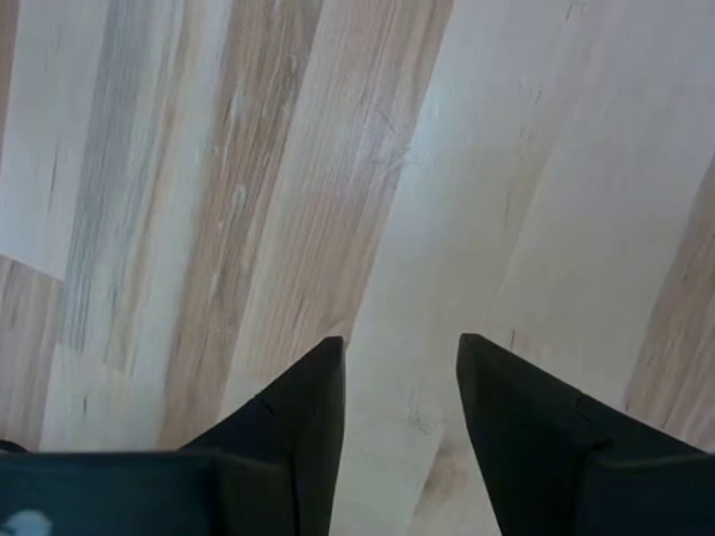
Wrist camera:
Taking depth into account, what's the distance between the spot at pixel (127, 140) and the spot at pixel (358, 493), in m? In the real scene, the spot at pixel (127, 140) and the spot at pixel (358, 493) are separated by 0.167m, point to point.
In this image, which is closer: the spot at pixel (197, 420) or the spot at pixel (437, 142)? Of the spot at pixel (197, 420) and the spot at pixel (437, 142), the camera is closer to the spot at pixel (437, 142).
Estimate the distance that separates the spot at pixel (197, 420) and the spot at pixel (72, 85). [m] The segment joining the spot at pixel (197, 420) and the spot at pixel (72, 85) has a length of 0.148m.
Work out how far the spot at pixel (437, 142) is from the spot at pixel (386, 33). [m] The estimated distance from the spot at pixel (386, 33) to the spot at pixel (437, 142) is 0.040m.
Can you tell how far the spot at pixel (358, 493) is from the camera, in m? The spot at pixel (358, 493) lies at roughly 0.186m from the camera.
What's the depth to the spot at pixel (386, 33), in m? The range from the camera to the spot at pixel (386, 33) is 0.160m.
